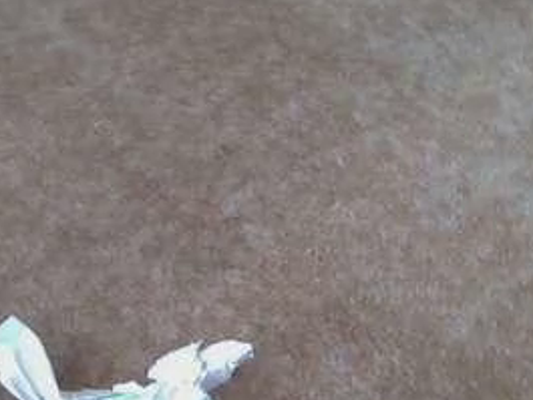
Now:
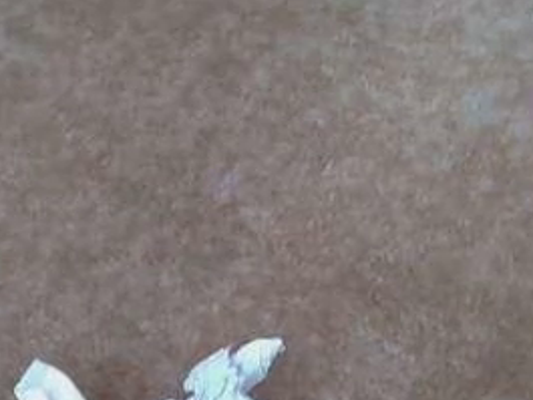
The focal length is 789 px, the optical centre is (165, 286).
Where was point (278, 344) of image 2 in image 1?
[247, 349]
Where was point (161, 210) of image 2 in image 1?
[168, 209]
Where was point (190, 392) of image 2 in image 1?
[152, 380]
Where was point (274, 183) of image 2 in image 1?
[282, 208]
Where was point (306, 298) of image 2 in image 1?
[287, 319]
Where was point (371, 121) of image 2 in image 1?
[388, 170]
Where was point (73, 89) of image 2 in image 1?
[112, 83]
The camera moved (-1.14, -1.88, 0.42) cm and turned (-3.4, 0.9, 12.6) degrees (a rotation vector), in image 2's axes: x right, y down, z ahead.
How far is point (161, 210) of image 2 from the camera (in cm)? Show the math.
In image 1: (168, 209)
Lens distortion: small
Without the rotation = (168, 209) rotated by (3.4, -0.9, -12.6) degrees = (134, 164)
Disparity in y = 164 − 210 = -46 px
Pixels from centre = 164 − 286 = -122 px
Depth = (focal length × move down − pixels from centre × move ahead) / disparity = (789 × (-1.88) − (-122) × 0.42) / (-46) = (-1483.32 − (-51.24)) / (-46) = -1432.08 / (-46) = 31.1 cm
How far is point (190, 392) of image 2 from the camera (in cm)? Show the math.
In image 1: (152, 380)
Lens distortion: small
Without the rotation = (152, 380) rotated by (3.4, -0.9, -12.6) degrees = (155, 335)
Disparity in y = 335 − 392 = -57 px
Pixels from centre = 335 − 286 = 49 px
Depth = (focal length × move down − pixels from centre × move ahead) / disparity = (789 × (-1.88) − 49 × 0.42) / (-57) = (-1483.32 − 20.58) / (-57) = -1503.9 / (-57) = 26.4 cm
